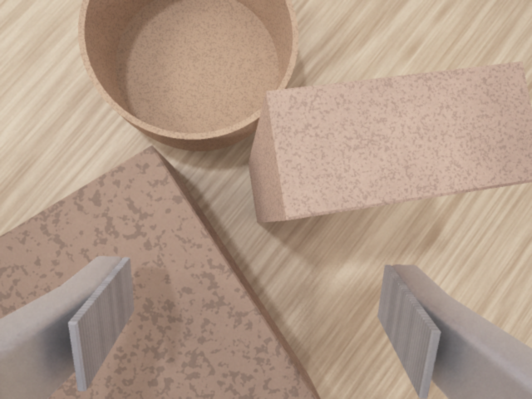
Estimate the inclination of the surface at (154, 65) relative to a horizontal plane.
about 0°
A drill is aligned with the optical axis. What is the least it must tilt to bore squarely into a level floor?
about 7°
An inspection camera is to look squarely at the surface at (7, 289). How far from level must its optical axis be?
about 90°
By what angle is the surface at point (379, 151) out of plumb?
about 90°
